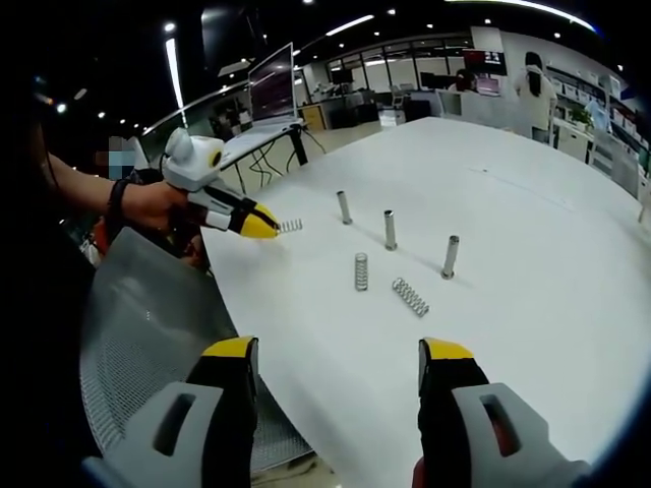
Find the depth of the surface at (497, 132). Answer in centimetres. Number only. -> 63.4
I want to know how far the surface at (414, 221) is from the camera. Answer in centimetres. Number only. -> 32.4
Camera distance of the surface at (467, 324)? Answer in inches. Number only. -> 7.2
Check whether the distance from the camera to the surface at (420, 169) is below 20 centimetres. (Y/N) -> N.
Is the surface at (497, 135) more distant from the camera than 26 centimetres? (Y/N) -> Y.
